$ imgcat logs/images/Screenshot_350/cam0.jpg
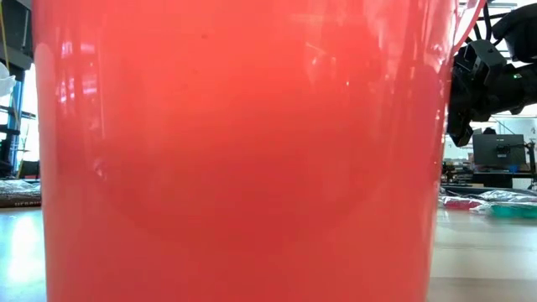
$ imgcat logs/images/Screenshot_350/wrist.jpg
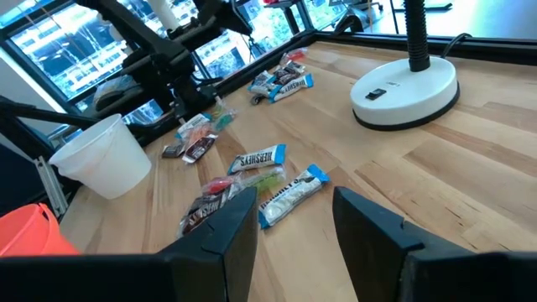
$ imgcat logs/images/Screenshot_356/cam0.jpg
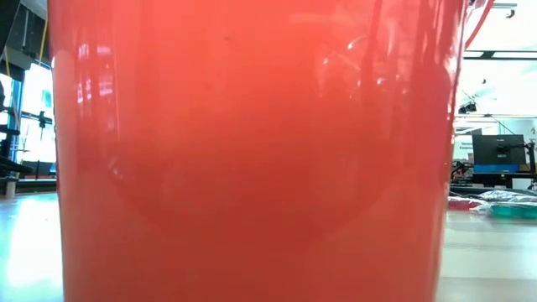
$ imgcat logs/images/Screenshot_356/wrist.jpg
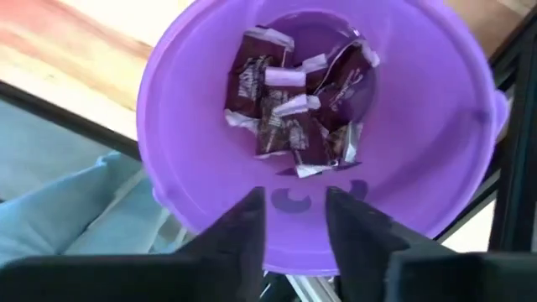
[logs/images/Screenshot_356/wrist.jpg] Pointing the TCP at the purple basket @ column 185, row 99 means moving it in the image up.
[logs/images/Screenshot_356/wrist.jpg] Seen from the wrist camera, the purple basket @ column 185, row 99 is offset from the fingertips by 6 cm to the left.
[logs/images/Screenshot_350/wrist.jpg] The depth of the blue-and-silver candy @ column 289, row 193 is 30 cm.
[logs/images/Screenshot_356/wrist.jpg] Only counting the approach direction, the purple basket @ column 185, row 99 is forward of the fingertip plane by 5 cm.
